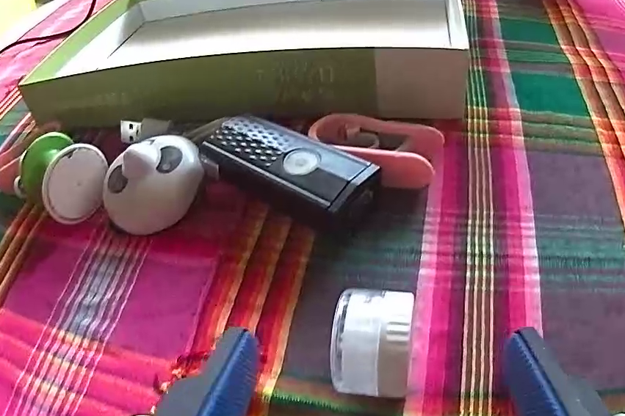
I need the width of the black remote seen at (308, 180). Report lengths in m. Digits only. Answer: 0.027
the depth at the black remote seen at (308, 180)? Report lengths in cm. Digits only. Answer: 14.3
